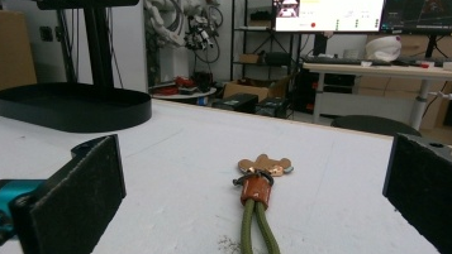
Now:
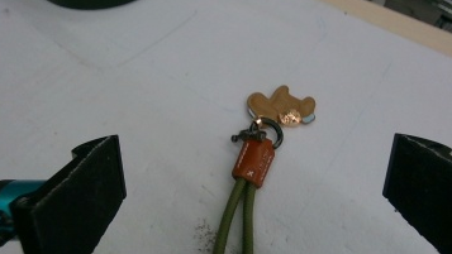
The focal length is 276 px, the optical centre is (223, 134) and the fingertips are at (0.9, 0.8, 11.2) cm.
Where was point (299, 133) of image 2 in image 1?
[284, 179]
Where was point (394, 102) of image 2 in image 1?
[347, 159]
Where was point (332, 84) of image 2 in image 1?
[297, 153]
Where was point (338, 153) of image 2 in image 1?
[320, 186]
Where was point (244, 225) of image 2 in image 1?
[263, 229]
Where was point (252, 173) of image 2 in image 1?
[258, 194]
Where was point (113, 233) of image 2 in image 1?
out of view
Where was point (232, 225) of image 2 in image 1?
[252, 231]
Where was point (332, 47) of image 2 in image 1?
[289, 137]
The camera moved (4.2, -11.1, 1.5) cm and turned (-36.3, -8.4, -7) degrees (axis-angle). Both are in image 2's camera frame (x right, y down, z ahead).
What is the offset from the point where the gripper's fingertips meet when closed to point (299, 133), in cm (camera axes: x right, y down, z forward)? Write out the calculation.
Same point in image 1: (284, 179)
Lens distortion: small
With the camera's turn undone = (284, 179) rotated by (36.3, 8.4, 7) degrees = (343, 3)
Shift in y = 3 − 133 = -130 px
Pixels from centre = 3 − 134 = -131 px
Depth = (focal length × move down − pixels from centre × move ahead) ÷ shift = (276 × (-11.1) − (-131) × 1.5) ÷ (-130) = (-3063.6 − (-196.5)) ÷ (-130) = -2867.1 ÷ (-130) = 22.1 cm
Right of the camera = (x − centre x) × depth ÷ focal length = (299 − 223) × 22.1 ÷ 276 = 6.1 cm
Down from the camera = (y − centre y) × depth ÷ focal length = (133 − 134) × 22.1 ÷ 276 = -0.1 cm
Offset = (right, down, depth) − fingertips = (6.1, -0.1, 22.1) − (0.9, 0.8, 11.2) = (5.2, -0.9, 10.9) cm
Between the fingers? no
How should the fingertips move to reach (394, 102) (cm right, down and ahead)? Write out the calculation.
Same point in image 1: (347, 159)
Lens distortion: small
With the camera's turn undone = (347, 159) rotated by (36.3, 8.4, 7) degrees = (431, -15)
Shift in y = -15 − 102 = -117 px
Pixels from centre = -15 − 134 = -149 px
Depth = (focal length × move down − pixels from centre × move ahead) ÷ shift = (276 × (-11.1) − (-149) × 1.5) ÷ (-117) = (-3063.6 − (-223.5)) ÷ (-117) = -2840.1 ÷ (-117) = 24.3 cm
Right of the camera = (x − centre x) × depth ÷ focal length = (394 − 223) × 24.3 ÷ 276 = 15.1 cm
Down from the camera = (y − centre y) × depth ÷ focal length = (102 − 134) × 24.3 ÷ 276 = -2.8 cm
Offset = (right, down, depth) − fingertips = (15.1, -2.8, 24.3) − (0.9, 0.8, 11.2) = (14.2, -3.6, 13.1) cm
Between the fingers? no
